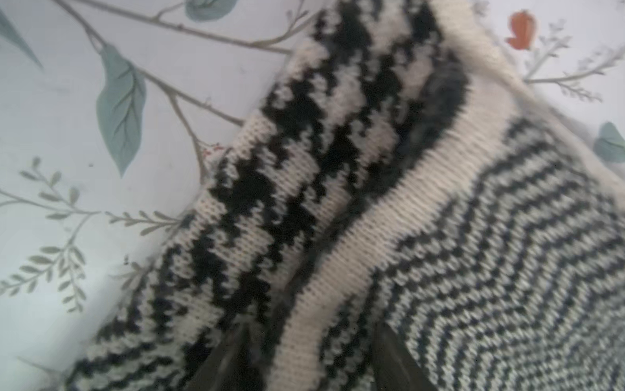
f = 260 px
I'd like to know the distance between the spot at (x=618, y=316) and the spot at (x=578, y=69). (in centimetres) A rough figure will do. Straight line: 10 cm.
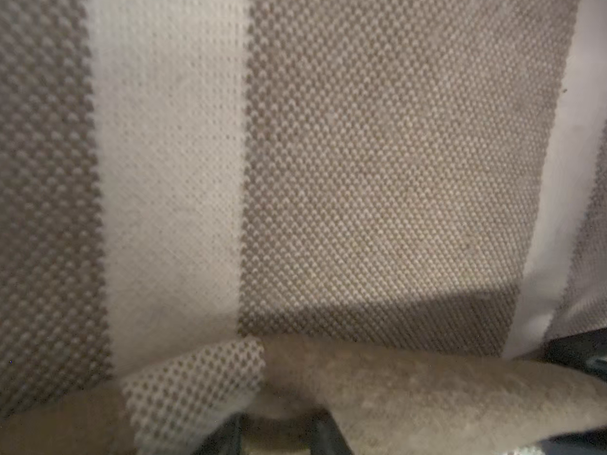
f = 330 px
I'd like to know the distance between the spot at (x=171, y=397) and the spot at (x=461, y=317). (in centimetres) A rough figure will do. Straight line: 10 cm.
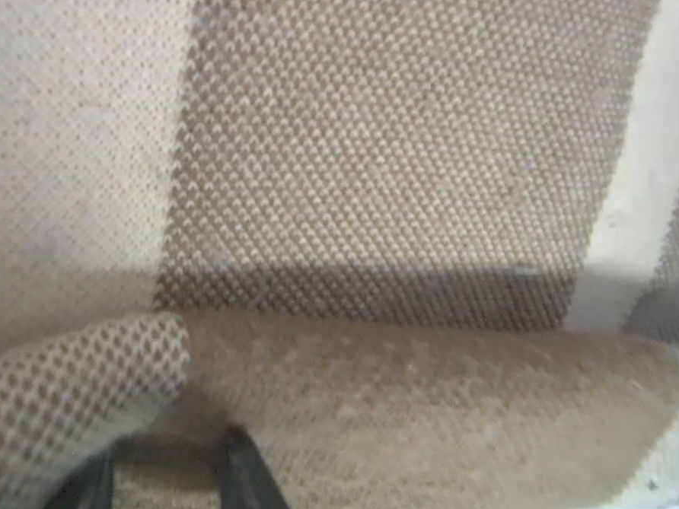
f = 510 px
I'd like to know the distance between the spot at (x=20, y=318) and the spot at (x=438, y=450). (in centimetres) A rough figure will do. Straight line: 9 cm.
